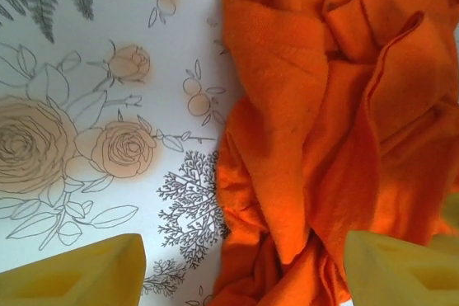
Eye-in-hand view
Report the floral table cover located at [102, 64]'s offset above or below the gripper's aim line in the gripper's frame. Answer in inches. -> up by 1.4in
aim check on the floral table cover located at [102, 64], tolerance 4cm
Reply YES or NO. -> NO
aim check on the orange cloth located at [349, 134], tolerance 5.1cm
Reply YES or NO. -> NO
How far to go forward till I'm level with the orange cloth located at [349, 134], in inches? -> 3.9in
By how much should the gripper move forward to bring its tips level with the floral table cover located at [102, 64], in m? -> 0.073m
